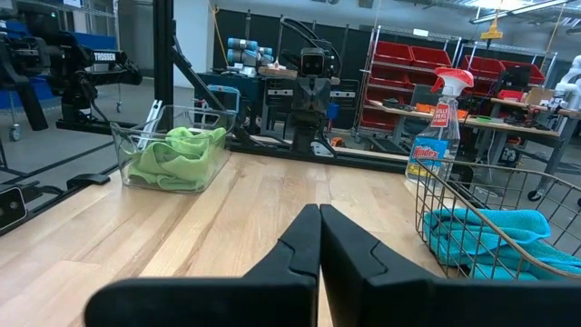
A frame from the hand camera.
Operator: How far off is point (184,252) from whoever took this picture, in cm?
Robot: About 36.3 cm
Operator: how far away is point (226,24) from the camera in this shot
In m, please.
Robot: About 3.652 m
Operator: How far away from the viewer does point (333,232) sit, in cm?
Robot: About 8.2 cm
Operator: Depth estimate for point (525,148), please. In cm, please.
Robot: About 336.6 cm
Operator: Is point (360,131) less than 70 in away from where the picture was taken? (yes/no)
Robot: No
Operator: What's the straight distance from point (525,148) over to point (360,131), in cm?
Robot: About 187.8 cm
